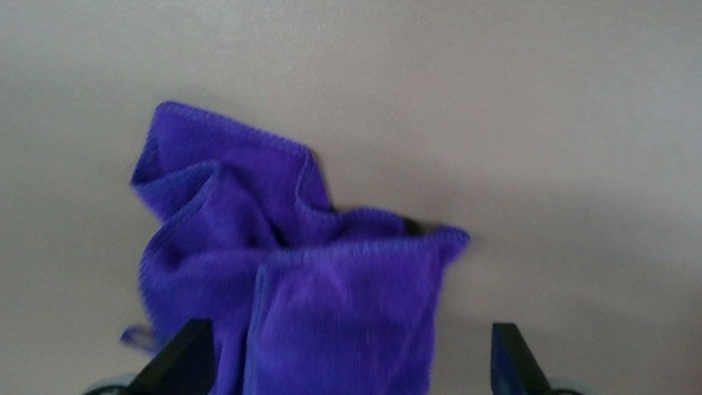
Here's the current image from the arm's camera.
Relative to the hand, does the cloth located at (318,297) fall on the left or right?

left

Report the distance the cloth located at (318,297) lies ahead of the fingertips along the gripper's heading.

approx. 3.6 cm

